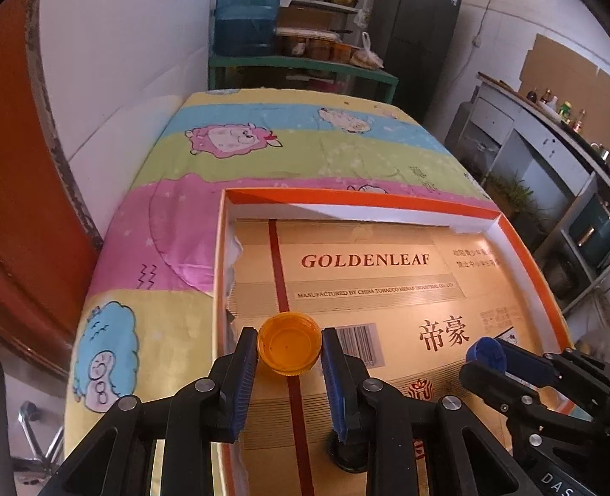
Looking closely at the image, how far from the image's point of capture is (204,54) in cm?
66.7

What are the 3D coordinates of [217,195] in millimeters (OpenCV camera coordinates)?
(-77, -48, 223)

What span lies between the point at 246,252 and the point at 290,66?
102.1 centimetres

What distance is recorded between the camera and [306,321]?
0.12 m

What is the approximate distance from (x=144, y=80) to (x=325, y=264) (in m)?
0.32

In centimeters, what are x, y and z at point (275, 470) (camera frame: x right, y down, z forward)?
(-1.3, 11.1, 9.6)

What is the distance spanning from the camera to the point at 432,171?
0.34 metres

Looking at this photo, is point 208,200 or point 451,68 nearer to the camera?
point 208,200

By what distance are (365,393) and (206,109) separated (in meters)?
0.46

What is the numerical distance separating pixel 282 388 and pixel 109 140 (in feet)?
0.83

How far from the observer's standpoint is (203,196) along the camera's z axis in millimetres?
220

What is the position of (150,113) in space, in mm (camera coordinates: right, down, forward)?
(-207, -189, 279)

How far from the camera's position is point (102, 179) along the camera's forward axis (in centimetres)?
17.6

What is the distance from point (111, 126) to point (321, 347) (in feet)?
0.85

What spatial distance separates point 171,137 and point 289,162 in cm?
17.3

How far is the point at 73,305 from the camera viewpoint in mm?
131

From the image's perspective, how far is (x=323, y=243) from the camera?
0.20m

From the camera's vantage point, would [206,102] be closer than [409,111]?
Yes

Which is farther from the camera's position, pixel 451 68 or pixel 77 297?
pixel 451 68

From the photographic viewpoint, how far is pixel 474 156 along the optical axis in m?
1.32

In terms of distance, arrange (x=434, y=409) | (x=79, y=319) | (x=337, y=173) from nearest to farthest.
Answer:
(x=434, y=409) < (x=79, y=319) < (x=337, y=173)

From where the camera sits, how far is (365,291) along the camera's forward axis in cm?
17.6

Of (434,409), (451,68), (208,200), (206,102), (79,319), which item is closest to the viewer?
(434,409)
